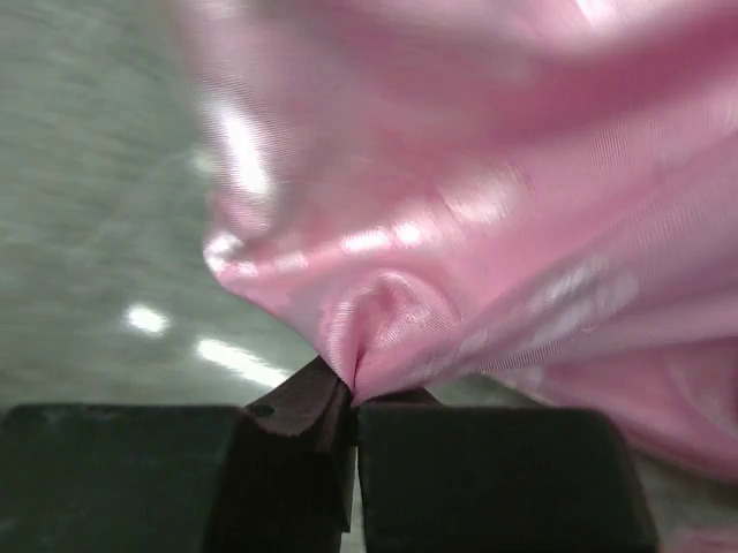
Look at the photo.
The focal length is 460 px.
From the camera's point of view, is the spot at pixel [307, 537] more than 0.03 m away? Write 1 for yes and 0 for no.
1
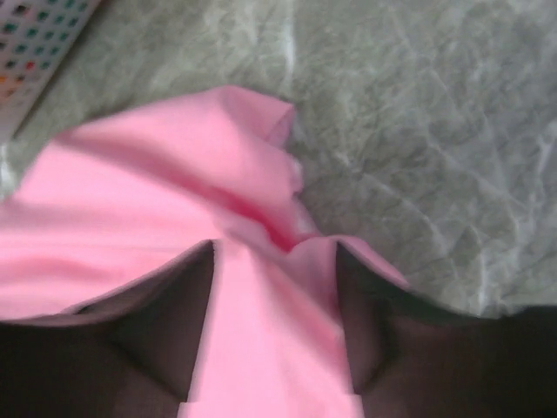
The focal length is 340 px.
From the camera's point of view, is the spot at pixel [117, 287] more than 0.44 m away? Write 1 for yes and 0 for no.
0
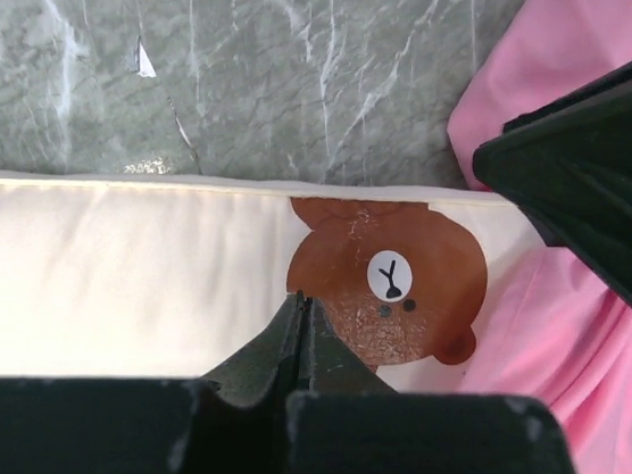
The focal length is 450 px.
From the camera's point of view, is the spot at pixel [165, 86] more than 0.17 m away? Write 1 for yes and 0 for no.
1
